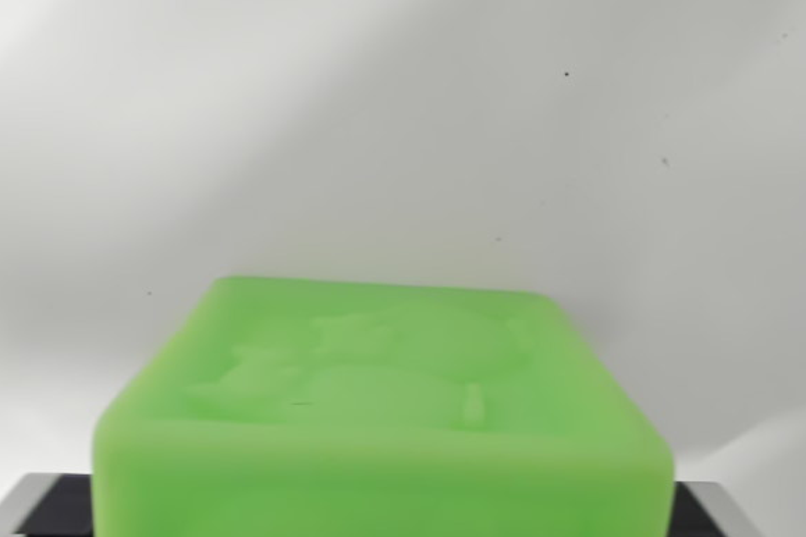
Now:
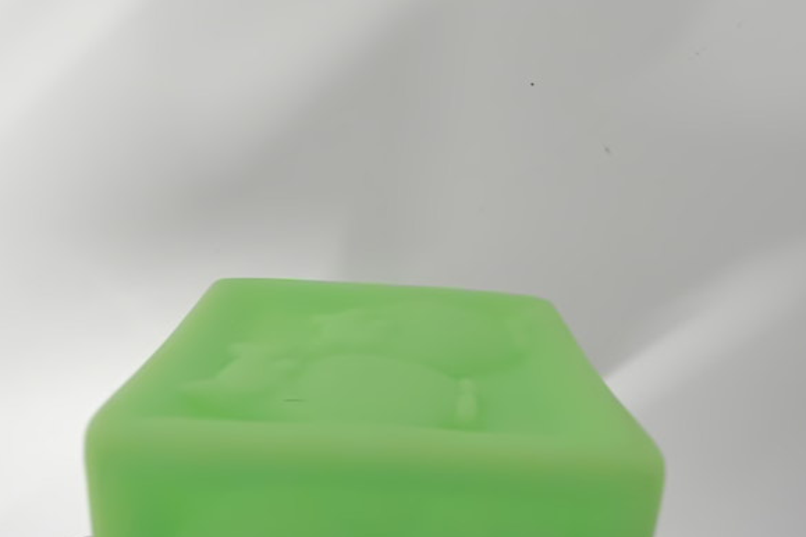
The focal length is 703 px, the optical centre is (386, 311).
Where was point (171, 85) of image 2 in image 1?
[86, 79]
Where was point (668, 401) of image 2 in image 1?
[742, 484]
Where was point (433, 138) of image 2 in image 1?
[438, 148]
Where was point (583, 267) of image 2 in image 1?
[636, 316]
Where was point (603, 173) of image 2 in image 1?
[664, 193]
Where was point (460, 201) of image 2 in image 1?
[473, 230]
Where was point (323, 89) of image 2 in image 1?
[290, 84]
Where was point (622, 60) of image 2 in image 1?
[693, 42]
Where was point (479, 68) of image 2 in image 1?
[499, 54]
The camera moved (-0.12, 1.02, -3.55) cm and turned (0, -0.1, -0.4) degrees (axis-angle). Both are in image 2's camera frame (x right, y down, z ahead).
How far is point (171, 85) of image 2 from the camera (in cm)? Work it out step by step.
In image 1: (86, 79)
Lens distortion: small
With the camera's turn undone = (86, 79) rotated by (0, 0.1, 0.4) degrees = (89, 77)
Shift in x = 89 - 171 = -82 px
Pixels from centre = 89 - 386 = -297 px
Depth = (focal length · move right - pixels from centre · move ahead) / shift = (703 · (-0.12) - (-297) · (-3.55)) / (-82) = (-84.36 - 1054.35) / (-82) = -1138.71 / (-82) = 13.9 cm
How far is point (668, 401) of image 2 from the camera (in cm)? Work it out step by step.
In image 1: (742, 484)
Lens distortion: small
With the camera's turn undone = (742, 484) rotated by (0, 0.1, 0.4) degrees = (742, 487)
Shift in y = 487 - 401 = 86 px
Pixels from centre = 487 - 311 = 176 px
Depth = (focal length · move down - pixels from centre · move ahead) / shift = (703 · 1.02 - 176 · (-3.55)) / 86 = (717.06 - (-624.8)) / 86 = 1341.86 / 86 = 15.6 cm
